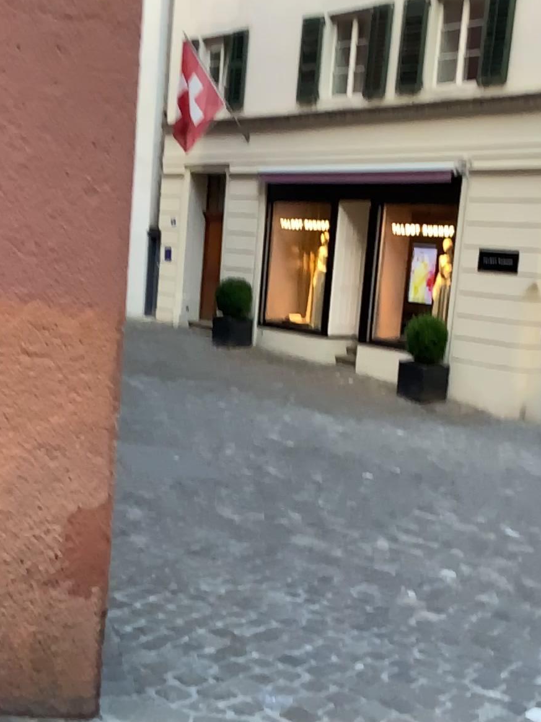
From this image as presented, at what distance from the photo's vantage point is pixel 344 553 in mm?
4723

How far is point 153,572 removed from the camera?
158 inches

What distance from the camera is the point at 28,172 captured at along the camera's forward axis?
2410mm

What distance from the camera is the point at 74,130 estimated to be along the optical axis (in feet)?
7.92

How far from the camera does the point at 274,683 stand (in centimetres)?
293

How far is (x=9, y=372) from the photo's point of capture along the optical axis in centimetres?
245

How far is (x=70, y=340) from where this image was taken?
247 centimetres

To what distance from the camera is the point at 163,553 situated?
14.2 feet

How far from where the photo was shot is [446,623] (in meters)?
3.73

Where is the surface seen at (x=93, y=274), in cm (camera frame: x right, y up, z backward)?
(-43, 21, -246)
